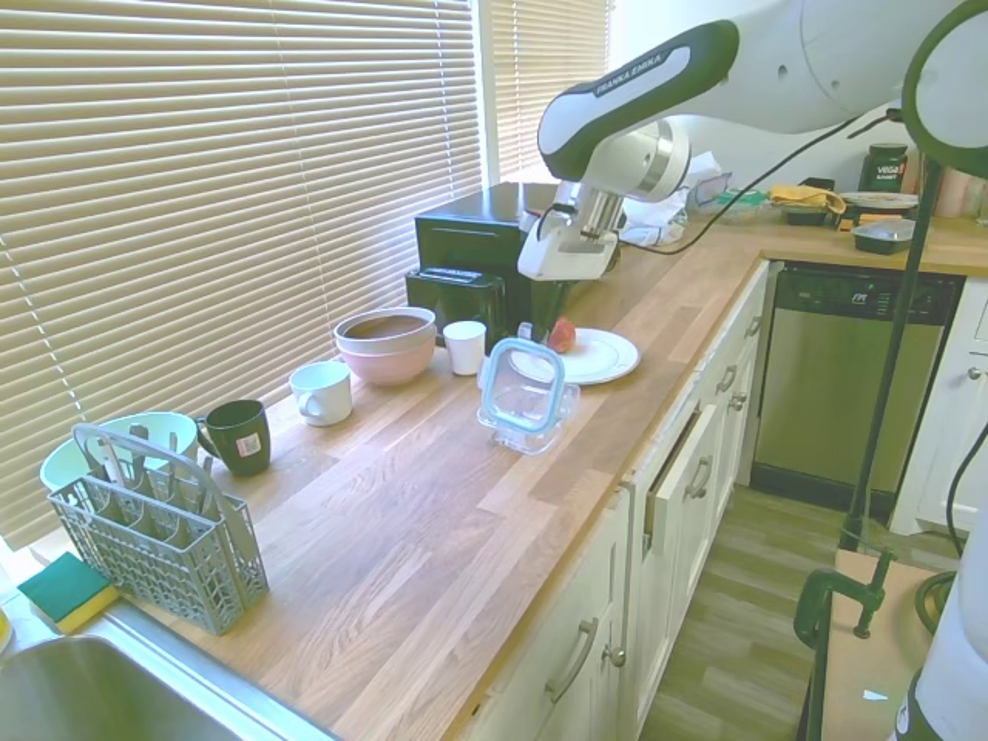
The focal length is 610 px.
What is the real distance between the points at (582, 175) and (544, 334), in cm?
26.1
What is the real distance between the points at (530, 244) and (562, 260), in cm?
5.5
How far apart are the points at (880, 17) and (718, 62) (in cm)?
11.7
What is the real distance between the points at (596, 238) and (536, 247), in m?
0.10
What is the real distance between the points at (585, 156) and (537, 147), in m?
0.06
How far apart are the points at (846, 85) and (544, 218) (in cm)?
35.2
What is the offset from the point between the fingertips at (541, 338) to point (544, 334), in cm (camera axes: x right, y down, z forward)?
0.3, -0.6, -1.5
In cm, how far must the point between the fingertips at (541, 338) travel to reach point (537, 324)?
2.4
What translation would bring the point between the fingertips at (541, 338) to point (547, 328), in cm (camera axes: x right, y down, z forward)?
0.7, -1.4, -2.2
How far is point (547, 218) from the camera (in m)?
0.74
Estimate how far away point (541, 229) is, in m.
0.74
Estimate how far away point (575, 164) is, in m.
0.65
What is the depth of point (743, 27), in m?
0.49
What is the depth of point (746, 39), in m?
0.49
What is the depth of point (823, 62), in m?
0.45
